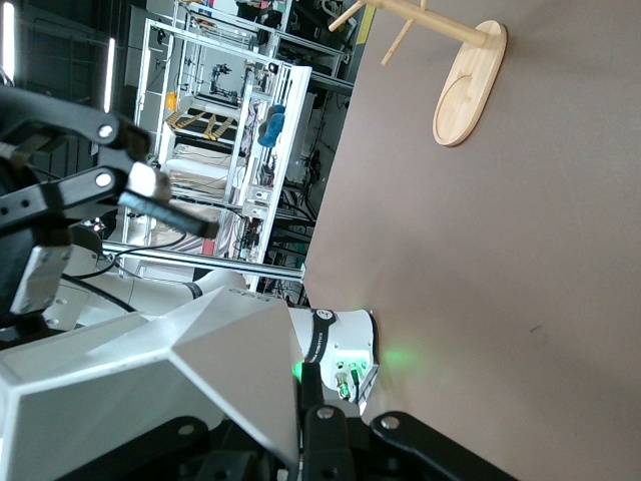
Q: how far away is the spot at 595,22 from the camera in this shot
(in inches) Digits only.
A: 19.3
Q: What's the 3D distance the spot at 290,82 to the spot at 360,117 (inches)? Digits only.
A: 71.1
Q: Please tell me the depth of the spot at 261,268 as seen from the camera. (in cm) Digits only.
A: 159.9
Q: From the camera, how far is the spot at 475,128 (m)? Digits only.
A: 0.689
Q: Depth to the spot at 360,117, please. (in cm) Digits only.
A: 129.0
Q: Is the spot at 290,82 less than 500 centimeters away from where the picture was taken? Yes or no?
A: yes
